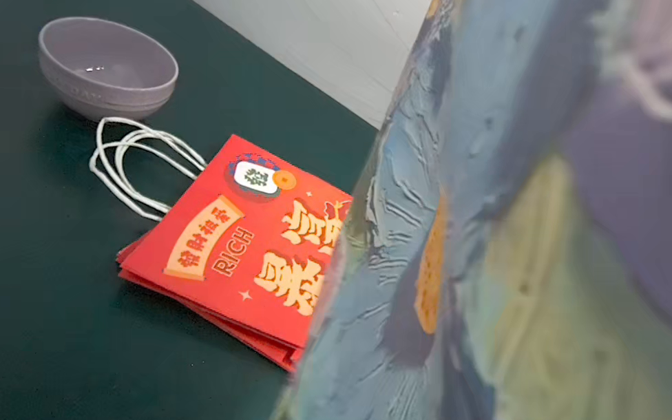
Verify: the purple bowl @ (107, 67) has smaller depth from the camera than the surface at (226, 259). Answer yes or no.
no
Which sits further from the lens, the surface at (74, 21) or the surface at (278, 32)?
the surface at (278, 32)
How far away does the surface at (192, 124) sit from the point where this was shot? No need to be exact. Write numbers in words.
fifty-seven centimetres
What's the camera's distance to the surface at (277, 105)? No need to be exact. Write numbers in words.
sixty-eight centimetres
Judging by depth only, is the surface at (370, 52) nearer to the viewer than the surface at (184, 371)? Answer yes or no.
no
